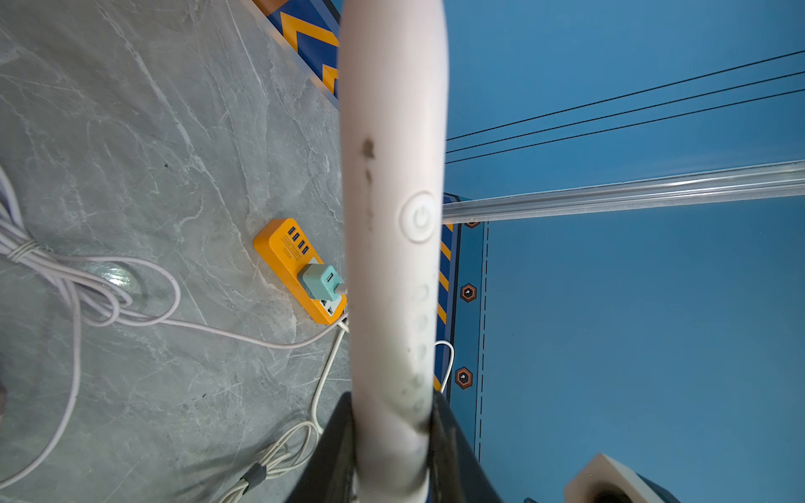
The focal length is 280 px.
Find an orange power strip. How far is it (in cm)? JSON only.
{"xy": [283, 247], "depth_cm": 34.5}
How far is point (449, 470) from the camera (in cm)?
6.4
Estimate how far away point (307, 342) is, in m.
0.41
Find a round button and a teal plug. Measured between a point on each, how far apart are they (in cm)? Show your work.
Round button: pixel (417, 217), depth ≈ 6.0 cm
Teal plug: pixel (320, 278), depth ≈ 33.7 cm
Difference across the image ≈ 10.2 cm
Depth difference = 33.7 - 6.0 = 27.7 cm
Straight-line distance = √(difference across the image² + depth difference²) = √(10.2² + 27.7²) = 29.5 cm
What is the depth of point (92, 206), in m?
0.23
